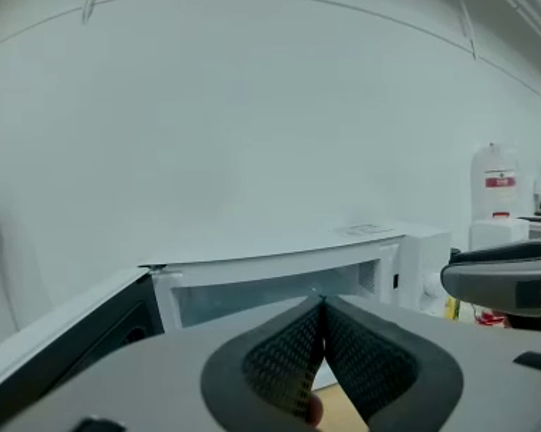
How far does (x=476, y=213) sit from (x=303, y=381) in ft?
5.127

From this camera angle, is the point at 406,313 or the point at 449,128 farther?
the point at 449,128

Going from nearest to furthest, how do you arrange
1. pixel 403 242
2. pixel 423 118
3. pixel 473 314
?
pixel 403 242, pixel 473 314, pixel 423 118

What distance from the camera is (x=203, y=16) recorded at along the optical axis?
2.517 feet

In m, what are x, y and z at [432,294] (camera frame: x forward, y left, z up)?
(0.256, -0.234, -0.127)

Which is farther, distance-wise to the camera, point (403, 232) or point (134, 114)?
point (134, 114)

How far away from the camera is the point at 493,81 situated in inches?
37.35

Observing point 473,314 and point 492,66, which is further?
point 492,66

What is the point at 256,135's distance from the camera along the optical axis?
2.778 feet

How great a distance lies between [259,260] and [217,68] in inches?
35.35

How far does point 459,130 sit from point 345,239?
1379 mm

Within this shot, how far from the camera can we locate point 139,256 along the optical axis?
0.859m

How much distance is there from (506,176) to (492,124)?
1.945 feet

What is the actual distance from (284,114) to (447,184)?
1.015 metres

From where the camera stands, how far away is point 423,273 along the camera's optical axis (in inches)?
10.14

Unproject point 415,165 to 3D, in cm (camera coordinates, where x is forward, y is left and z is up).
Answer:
(93.1, -75.0, 25.7)

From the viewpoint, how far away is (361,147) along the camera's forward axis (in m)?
0.892

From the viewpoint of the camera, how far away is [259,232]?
88.8 cm

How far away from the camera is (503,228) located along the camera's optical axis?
777 mm

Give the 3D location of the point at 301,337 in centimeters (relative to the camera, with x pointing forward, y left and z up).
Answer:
(9.0, -1.2, -5.4)

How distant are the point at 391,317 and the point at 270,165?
0.828 metres

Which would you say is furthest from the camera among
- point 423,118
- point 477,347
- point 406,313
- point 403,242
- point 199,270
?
point 423,118

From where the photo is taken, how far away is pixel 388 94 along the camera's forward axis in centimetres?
88.1
